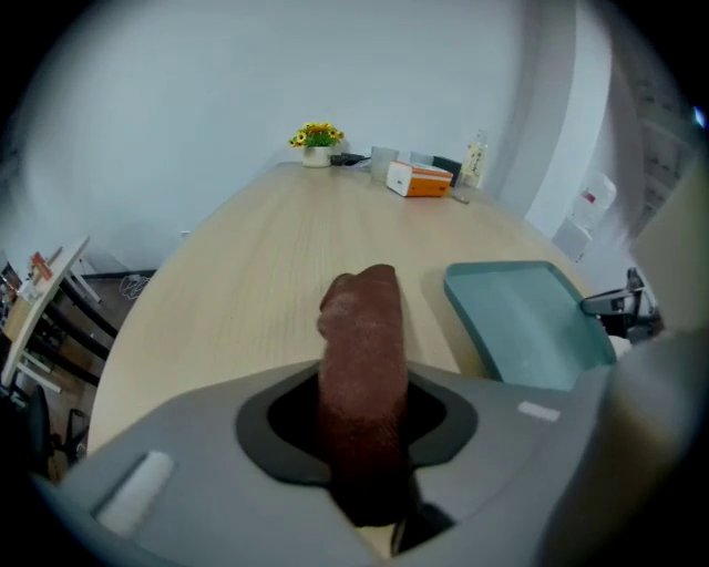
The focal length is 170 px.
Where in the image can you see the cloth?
[359, 354]

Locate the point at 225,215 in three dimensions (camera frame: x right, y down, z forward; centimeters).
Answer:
(-24.0, -12.1, 25.5)

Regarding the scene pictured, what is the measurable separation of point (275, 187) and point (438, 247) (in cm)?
39.8

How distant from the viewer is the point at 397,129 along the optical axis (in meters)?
0.59

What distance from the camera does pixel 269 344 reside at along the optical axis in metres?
0.11

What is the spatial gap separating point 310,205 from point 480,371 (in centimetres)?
34.2

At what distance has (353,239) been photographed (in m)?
0.22

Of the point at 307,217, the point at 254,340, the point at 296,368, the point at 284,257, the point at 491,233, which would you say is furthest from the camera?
the point at 491,233

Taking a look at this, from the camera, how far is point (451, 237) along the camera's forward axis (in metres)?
0.26

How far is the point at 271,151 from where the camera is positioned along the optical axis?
604mm

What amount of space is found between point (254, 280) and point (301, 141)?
0.58 metres

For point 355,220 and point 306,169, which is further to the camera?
point 306,169

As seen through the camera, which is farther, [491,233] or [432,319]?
[491,233]

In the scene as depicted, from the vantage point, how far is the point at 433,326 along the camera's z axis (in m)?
0.14

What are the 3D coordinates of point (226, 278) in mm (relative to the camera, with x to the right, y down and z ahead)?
(-136, -2, 153)

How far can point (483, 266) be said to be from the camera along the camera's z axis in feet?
0.64

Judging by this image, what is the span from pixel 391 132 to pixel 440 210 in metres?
0.57

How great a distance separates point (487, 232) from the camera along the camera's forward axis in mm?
309
